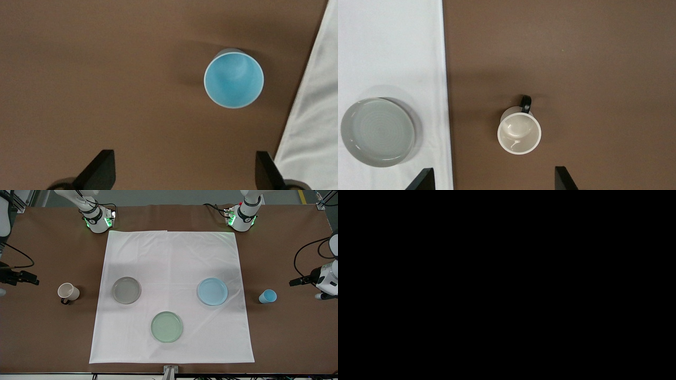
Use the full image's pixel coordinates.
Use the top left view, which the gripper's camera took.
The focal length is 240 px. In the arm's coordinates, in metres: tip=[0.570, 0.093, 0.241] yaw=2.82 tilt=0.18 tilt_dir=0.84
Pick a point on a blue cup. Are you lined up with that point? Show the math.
Blue cup: pixel (234, 79)
Spot straight below the gripper: (204, 74)
Error right in the picture: about 0.049 m
Error up in the picture: about -0.006 m
Picture right, in the arm's axes = (cos(yaw), sin(yaw)) = (cos(2.82), sin(2.82)) = (-0.949, 0.316)
Picture up, in the arm's axes = (-sin(yaw), cos(yaw)) = (-0.316, -0.949)
Move = error right * picture right + error up * picture up = 0.049 * (-0.949, 0.316) + (-0.006) * (-0.316, -0.949) = (-0.045, 0.021) m
Goal = tip + move = (0.570, 0.093) + (-0.045, 0.021) = (0.525, 0.114) m
Length of the move = sqrt((-0.045)^2 + 0.021^2) = 0.050 m
Lined up (within 0.02 m)? 0.050 >= 0.02, so no
